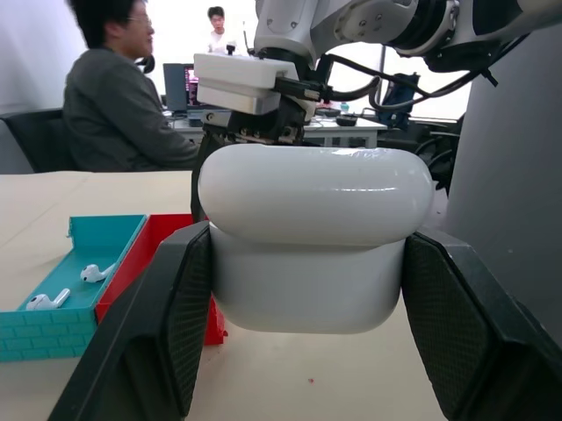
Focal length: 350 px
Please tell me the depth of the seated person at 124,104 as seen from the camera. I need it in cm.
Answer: About 94.3 cm from the camera.
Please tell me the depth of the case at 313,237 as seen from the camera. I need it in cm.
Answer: About 7.7 cm from the camera.
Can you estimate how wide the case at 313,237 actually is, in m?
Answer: Around 0.049 m, I'd say.
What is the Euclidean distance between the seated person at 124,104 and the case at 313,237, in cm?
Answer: Looks like 101.1 cm.
